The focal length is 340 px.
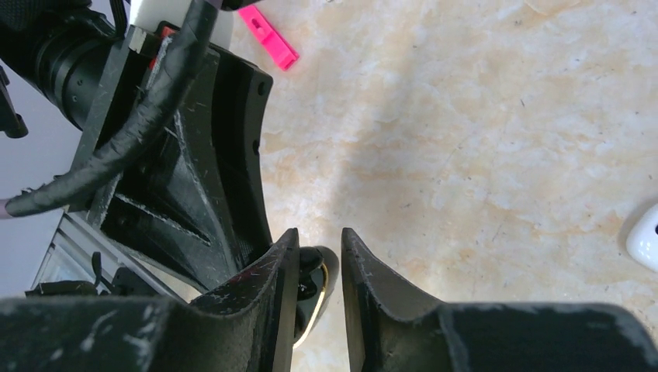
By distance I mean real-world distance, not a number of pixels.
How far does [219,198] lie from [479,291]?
0.252m

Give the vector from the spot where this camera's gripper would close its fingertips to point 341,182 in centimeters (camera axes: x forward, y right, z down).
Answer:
(23.0, 1.8, -2.7)

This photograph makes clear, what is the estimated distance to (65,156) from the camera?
0.584 metres

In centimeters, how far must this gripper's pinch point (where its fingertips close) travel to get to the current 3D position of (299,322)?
5.0

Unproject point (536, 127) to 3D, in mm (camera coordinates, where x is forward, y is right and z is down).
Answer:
(303, 189, -56)

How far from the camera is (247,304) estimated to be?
0.071m

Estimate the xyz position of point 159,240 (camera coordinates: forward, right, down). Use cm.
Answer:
(16.2, -8.3, 2.5)

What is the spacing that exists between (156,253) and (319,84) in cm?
31.2

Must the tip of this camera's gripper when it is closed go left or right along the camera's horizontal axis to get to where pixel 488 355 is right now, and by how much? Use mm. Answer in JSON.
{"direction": "right", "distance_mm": 19}

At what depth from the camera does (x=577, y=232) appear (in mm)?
276

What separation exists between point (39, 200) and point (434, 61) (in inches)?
13.94

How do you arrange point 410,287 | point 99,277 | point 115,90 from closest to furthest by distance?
point 410,287
point 115,90
point 99,277

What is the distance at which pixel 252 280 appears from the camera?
88mm

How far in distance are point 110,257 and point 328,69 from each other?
1.479ft

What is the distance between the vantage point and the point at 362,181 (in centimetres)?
36.8

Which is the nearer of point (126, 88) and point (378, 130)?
point (126, 88)

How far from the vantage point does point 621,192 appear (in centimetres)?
26.8

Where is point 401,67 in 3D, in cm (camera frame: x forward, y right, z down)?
(37.3, 8.1, -13.5)

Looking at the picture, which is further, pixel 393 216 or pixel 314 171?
pixel 314 171

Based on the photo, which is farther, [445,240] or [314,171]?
[314,171]

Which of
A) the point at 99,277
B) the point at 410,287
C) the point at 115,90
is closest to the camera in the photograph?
the point at 410,287

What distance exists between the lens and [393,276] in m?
0.092

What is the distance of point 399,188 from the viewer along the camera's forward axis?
1.144 ft

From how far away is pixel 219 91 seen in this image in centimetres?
17.6

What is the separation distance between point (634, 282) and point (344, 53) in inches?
14.02

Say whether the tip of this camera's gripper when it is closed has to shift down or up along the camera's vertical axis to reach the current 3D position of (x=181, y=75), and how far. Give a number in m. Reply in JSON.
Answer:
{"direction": "up", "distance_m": 0.050}

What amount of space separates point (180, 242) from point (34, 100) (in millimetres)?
559
